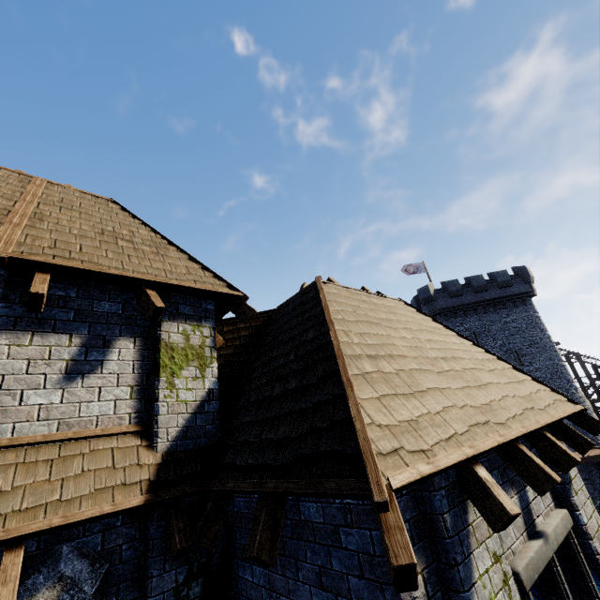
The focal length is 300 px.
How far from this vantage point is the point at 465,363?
5516mm

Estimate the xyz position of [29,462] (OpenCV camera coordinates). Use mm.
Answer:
(-3101, 1865, 3439)

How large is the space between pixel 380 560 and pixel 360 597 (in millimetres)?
448

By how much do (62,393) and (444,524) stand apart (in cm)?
470

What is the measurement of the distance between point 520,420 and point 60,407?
20.7ft

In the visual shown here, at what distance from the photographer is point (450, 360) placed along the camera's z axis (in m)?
5.29

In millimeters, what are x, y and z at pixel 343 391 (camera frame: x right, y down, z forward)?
(447, 937, 3074)

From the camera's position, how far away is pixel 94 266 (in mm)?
4430

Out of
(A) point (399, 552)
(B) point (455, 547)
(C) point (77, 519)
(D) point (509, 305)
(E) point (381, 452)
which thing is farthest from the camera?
(D) point (509, 305)

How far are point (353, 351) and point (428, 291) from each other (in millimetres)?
30539

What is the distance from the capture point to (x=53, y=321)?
4.22 meters

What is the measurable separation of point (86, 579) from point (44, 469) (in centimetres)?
130

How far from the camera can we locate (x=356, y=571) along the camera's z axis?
2.72 metres

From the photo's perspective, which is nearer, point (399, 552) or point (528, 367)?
point (399, 552)

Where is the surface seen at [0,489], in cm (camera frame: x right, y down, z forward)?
(-312, 198, 312)

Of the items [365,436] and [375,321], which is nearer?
[365,436]

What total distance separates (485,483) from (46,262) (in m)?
5.68

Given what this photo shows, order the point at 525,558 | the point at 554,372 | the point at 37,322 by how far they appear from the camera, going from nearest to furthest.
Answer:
the point at 525,558 → the point at 37,322 → the point at 554,372

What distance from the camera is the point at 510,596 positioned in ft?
9.47

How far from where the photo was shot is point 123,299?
4918mm

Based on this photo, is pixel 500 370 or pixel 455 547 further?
pixel 500 370

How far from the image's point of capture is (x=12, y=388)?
368 centimetres

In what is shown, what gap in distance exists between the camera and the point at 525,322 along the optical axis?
30031mm
